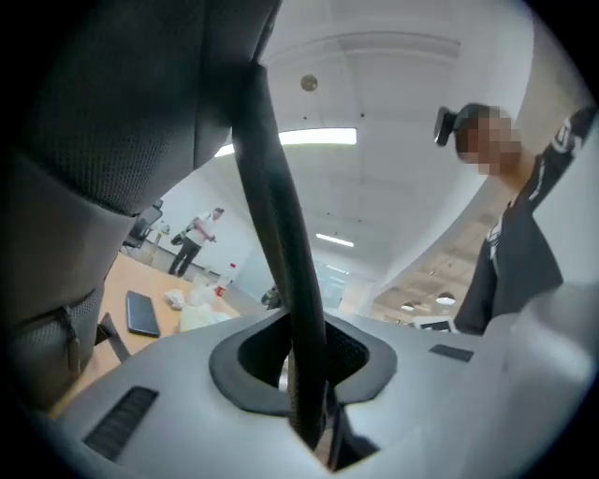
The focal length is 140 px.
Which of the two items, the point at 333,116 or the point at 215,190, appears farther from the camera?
the point at 215,190

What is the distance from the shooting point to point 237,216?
515.4 centimetres

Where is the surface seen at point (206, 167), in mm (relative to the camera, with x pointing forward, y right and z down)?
(3639, -2887, -2224)

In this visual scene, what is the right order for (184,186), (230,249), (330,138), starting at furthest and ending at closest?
(230,249) > (184,186) > (330,138)

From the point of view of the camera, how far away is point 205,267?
4.403 m

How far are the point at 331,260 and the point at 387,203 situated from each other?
3139 mm

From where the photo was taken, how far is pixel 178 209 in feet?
10.726

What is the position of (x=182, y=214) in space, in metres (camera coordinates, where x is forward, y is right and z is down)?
(3.415, -3.443, -0.737)

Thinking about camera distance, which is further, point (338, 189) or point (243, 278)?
point (243, 278)

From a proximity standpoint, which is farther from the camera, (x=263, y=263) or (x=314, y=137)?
(x=263, y=263)

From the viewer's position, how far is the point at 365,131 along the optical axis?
79.15 inches

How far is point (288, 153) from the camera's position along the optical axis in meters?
3.176

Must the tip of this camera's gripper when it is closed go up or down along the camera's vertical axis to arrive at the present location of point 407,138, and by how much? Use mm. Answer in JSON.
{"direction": "up", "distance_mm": 1749}

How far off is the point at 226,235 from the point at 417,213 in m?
5.987

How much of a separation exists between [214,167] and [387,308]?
9.055m

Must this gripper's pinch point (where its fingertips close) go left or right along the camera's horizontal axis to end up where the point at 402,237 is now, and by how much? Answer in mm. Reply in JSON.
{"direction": "right", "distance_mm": 3181}

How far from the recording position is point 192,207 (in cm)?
363.1

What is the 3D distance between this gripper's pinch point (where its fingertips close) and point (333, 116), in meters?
2.960

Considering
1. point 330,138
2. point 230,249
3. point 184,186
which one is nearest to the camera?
point 330,138

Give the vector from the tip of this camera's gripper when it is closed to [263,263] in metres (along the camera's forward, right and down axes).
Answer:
(5.480, -1.487, 0.898)

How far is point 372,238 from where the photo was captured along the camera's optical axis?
15.418 ft

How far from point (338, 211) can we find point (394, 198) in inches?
70.27

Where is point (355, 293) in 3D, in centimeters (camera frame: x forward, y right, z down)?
(517.8, 216.0, 210.3)

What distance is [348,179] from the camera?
3154 mm

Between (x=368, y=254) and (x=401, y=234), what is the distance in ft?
6.175

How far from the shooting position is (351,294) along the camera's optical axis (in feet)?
17.068

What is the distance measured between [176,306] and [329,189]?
3935 mm
